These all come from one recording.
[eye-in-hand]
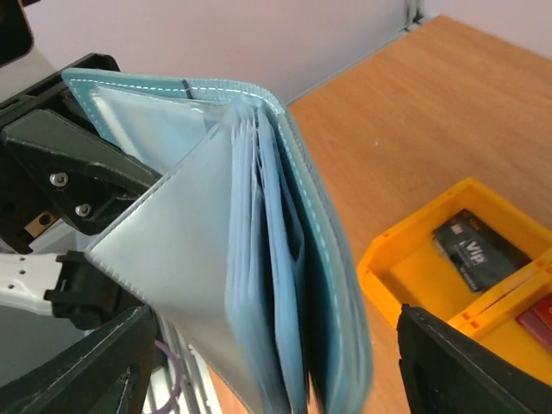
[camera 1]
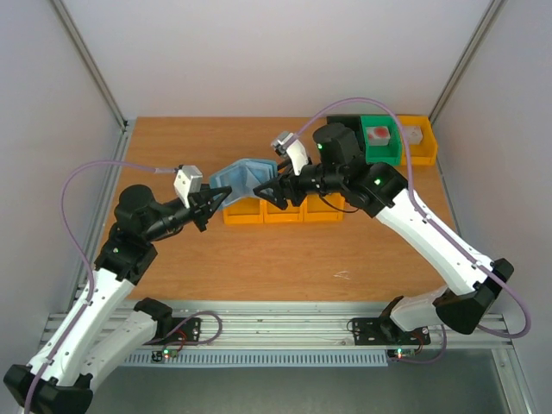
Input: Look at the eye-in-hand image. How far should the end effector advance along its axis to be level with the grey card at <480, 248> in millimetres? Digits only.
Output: 255
